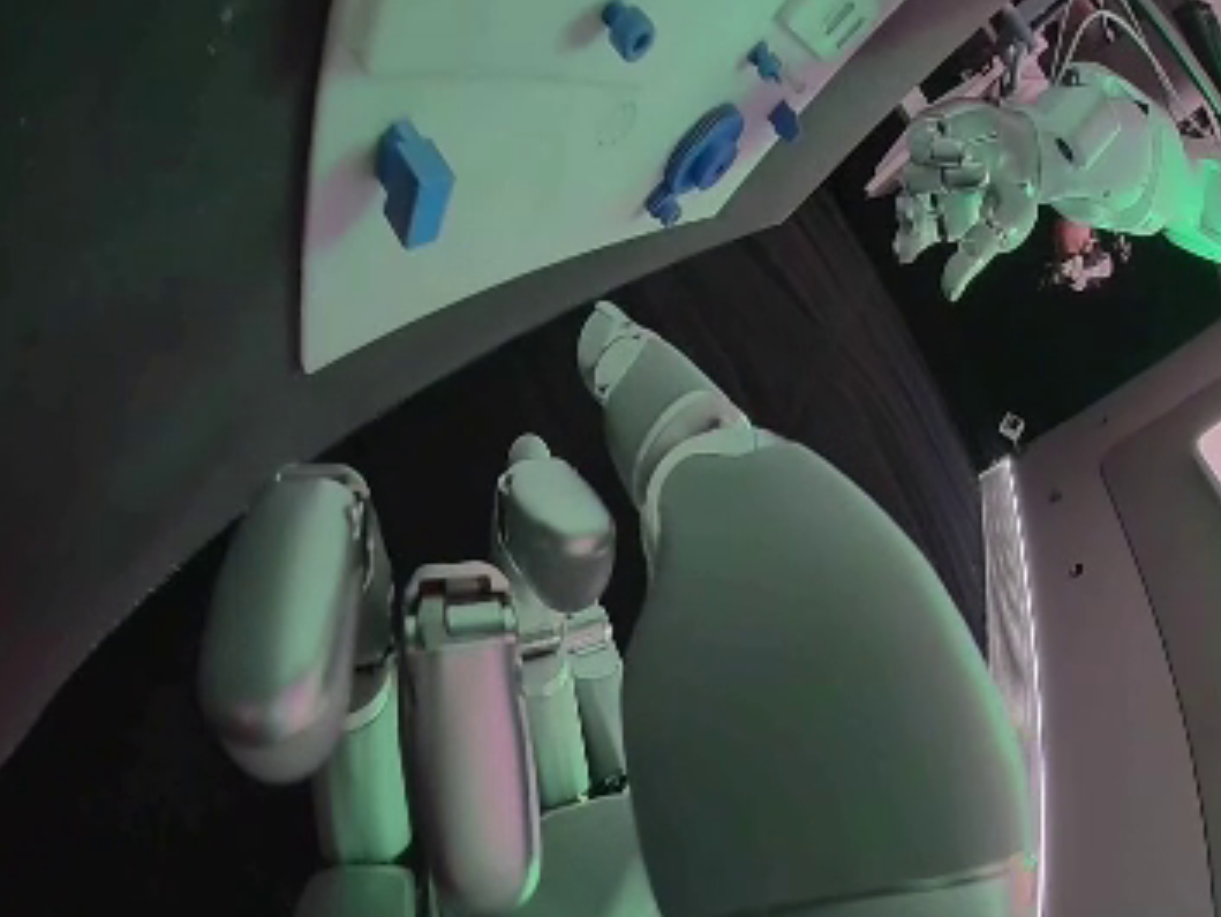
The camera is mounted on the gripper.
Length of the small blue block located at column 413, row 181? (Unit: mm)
around 31 mm
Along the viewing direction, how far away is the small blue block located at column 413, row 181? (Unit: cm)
around 10.2 cm
